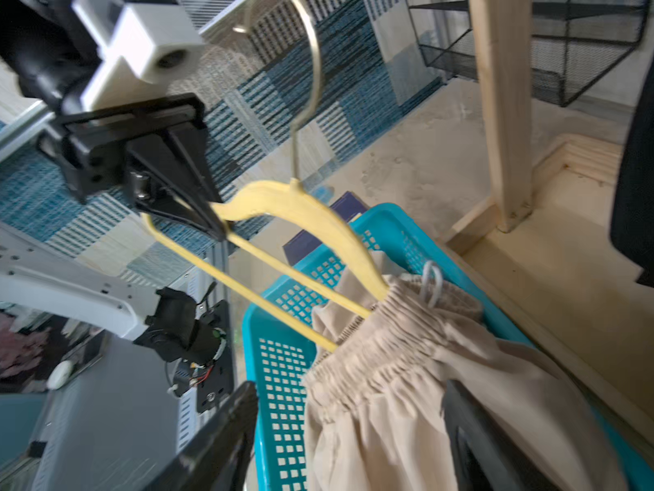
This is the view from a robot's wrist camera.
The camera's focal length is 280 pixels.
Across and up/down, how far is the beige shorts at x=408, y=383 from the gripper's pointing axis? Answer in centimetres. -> Right by 3.2 centimetres, down by 5.0 centimetres.
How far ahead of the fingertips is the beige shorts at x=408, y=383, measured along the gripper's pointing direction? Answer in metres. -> 0.046 metres.
